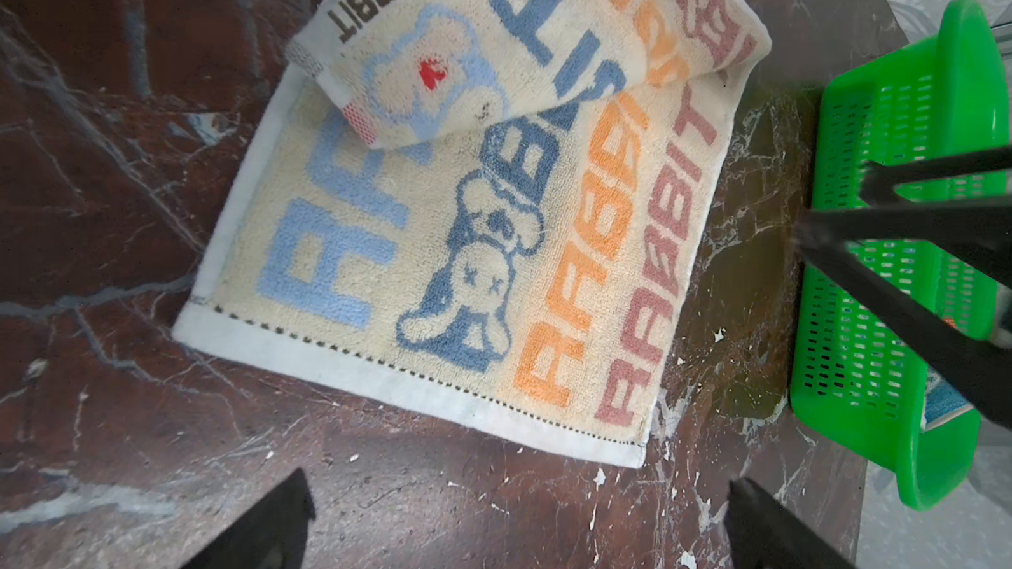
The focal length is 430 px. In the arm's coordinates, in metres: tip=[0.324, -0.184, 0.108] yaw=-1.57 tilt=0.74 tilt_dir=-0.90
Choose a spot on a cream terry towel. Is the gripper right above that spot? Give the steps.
Cream terry towel: pixel (456, 273)
Spot straight below the gripper: (368, 388)
Error right in the image ~ 0.039 m
Error up in the image ~ 0.042 m
Image right, in the arm's axes = (cos(yaw), sin(yaw)) = (cos(-1.57), sin(-1.57)) = (0.001, -1.000)
Image up, in the arm's axes = (-sin(yaw), cos(yaw)) = (1.000, 0.001)
Move = error right * image right + error up * image up = 0.039 * (0.001, -1.000) + 0.042 * (1.000, 0.001) = (0.042, -0.039) m
Goal = tip + move = (0.324, -0.184) + (0.042, -0.039) = (0.366, -0.223) m
Length of the move = sqrt(0.042**2 + (-0.039)**2) = 0.057 m
Lined up (within 0.02 m)? 0.057 >= 0.02, so no
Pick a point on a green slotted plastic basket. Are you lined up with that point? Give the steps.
Green slotted plastic basket: pixel (922, 104)
Spot straight below the gripper: (368, 388)
Error right in the image ~ 0.390 m
Error up in the image ~ 0.152 m
Image right, in the arm's axes = (cos(yaw), sin(yaw)) = (cos(-1.57), sin(-1.57)) = (0.001, -1.000)
Image up, in the arm's axes = (-sin(yaw), cos(yaw)) = (1.000, 0.001)
Move = error right * image right + error up * image up = 0.390 * (0.001, -1.000) + 0.152 * (1.000, 0.001) = (0.152, -0.390) m
Goal = tip + move = (0.324, -0.184) + (0.152, -0.390) = (0.476, -0.574) m
Length of the move = sqrt(0.152**2 + (-0.390)**2) = 0.419 m
Lined up (within 0.02 m)? 0.419 >= 0.02, so no
